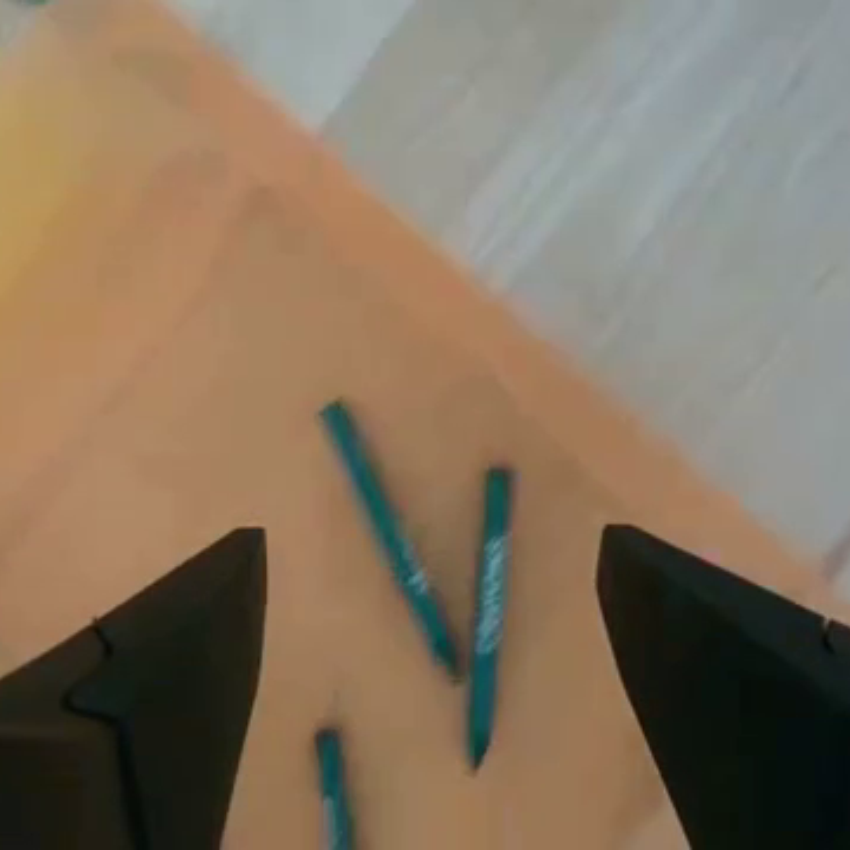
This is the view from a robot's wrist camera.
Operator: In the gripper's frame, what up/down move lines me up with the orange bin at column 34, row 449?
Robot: Down: 1.1 inches.
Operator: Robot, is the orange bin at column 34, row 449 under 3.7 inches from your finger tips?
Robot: No.
